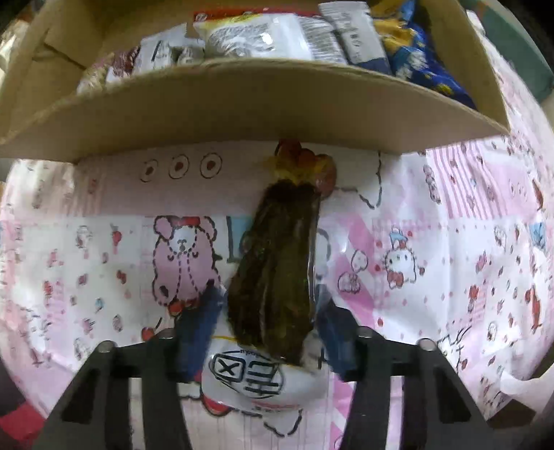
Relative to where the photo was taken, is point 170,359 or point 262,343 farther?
point 262,343

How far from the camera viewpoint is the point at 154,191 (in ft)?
0.410

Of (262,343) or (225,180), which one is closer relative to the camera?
(262,343)

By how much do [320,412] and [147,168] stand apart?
0.189m

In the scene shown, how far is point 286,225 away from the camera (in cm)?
11.2

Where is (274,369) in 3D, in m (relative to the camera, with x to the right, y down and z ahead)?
(0.000, 0.074, 0.097)

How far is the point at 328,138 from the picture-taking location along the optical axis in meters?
0.124

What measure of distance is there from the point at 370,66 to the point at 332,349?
0.435 feet

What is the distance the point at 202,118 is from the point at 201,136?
34 mm

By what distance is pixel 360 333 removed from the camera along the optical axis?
77 millimetres

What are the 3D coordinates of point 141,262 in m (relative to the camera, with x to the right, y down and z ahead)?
(-0.081, 0.022, 0.114)

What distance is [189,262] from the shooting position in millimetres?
117

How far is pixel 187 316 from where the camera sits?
8.6cm

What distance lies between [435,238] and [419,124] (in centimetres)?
8.4

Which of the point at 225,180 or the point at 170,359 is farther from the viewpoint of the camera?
the point at 225,180

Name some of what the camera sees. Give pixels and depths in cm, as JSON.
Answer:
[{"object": "dark seaweed snack pack", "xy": [275, 271], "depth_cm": 10.4}, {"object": "cardboard box", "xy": [239, 102], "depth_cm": 6.9}]

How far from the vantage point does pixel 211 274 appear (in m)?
0.116

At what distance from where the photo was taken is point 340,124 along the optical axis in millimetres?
93
